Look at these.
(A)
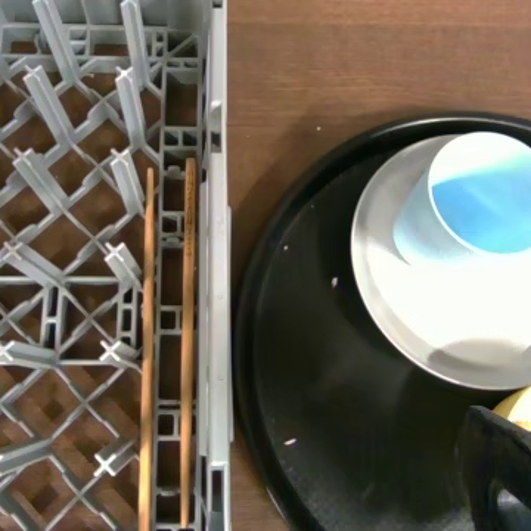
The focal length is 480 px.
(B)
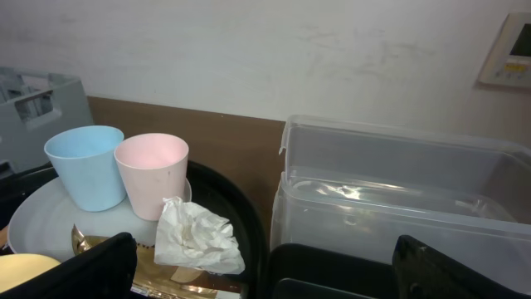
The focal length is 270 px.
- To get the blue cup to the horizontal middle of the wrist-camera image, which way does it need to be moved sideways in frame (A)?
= left
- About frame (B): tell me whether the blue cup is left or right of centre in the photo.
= left
